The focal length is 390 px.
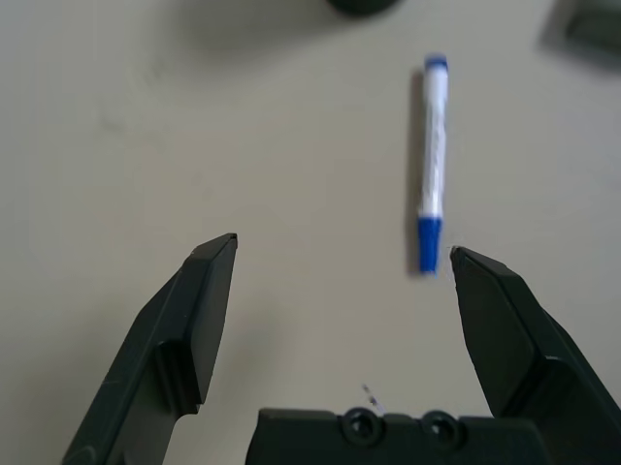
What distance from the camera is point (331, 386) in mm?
236

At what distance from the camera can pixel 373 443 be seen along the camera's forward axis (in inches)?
2.29

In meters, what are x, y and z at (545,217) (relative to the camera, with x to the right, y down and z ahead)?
(0.143, -0.011, 0.230)

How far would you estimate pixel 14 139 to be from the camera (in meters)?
0.276

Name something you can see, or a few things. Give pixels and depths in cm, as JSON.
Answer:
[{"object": "loose marker", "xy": [434, 156], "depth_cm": 22.2}]

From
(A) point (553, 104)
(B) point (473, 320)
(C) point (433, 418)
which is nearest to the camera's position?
(C) point (433, 418)

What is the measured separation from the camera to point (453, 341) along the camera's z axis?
9.04 inches

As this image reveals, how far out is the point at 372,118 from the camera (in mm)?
246

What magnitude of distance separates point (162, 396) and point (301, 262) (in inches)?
6.52

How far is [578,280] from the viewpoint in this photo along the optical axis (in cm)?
22.4

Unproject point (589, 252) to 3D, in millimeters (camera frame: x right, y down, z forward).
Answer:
(166, 10, 225)

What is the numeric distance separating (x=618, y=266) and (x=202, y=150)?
0.879ft

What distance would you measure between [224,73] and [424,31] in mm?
134

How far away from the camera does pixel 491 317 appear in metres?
0.100

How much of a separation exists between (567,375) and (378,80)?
211 millimetres

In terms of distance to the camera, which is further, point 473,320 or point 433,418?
point 473,320

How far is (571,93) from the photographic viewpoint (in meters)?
0.230

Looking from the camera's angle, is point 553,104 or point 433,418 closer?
point 433,418
